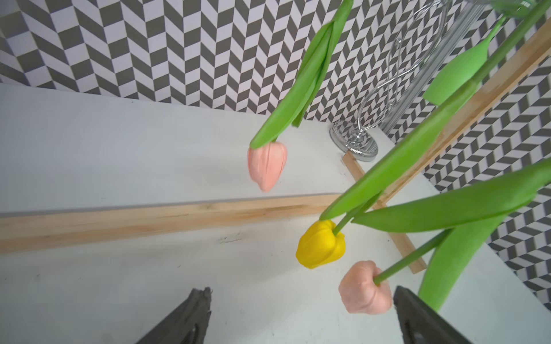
what is distance of point <258, 103> to the camera
Tell me briefly.
Somewhere near 45.0 centimeters.
Please determine how far apart point <277, 284> and point <195, 269> are. Tell me briefly.
9.7 centimeters or so.
Which one's further back, point <164, 129> or point <100, 218>? Answer in a sentence.
My answer is point <164, 129>.
Distance of point <277, 284> from the lens? Tell me briefly.
Roughly 23.7 centimeters.
Which sits in front relative to the camera, point <195, 269> or point <380, 287>? Answer in a sentence.
Point <380, 287> is in front.
Find the real distance, not the image one, between point <164, 129> and point <258, 103>. Answer in a sentence.
I'd say 20.7 centimeters.
What is the direct line distance between point <100, 218> and point <380, 287>? Tell me briefly.
Roughly 25.1 centimeters.
Camera-to-point <236, 316> range? Tell me briefly.
About 20.2 centimeters from the camera.
